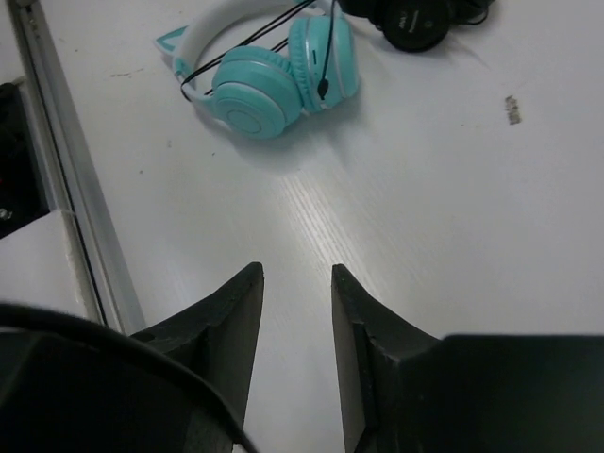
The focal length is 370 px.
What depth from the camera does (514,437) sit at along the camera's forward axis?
0.03 metres

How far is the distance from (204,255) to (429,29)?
299mm

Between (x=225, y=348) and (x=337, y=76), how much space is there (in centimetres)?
27.5

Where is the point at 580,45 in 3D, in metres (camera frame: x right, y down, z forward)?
(0.259, -0.171, 0.351)

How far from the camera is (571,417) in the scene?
2.9 centimetres

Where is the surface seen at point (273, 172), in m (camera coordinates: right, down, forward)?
(-0.035, -0.049, 0.355)

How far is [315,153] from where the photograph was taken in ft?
1.17

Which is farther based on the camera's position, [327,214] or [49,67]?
[49,67]

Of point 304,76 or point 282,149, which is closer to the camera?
point 304,76

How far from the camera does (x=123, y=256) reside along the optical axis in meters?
0.35

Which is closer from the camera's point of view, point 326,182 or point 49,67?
point 326,182

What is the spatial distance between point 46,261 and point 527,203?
440 millimetres

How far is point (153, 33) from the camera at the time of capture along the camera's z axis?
447 millimetres

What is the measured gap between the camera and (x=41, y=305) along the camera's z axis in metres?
0.34

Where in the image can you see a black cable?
[123,351]

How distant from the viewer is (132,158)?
38.8 cm

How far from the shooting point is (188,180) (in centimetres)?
36.7

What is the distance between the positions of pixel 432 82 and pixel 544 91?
0.10 m
